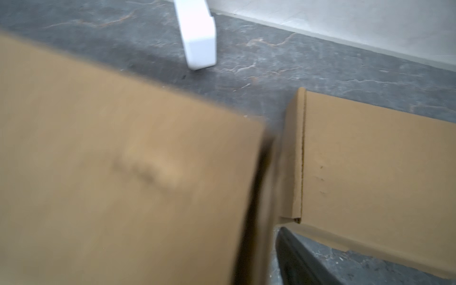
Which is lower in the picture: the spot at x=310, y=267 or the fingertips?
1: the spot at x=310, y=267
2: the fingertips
1
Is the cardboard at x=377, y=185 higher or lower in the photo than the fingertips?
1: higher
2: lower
1
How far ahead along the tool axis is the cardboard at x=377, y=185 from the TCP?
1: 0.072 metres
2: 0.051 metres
1
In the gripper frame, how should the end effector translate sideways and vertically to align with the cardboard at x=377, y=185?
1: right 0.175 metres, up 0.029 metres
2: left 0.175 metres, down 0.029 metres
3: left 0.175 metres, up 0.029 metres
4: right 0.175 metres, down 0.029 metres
4
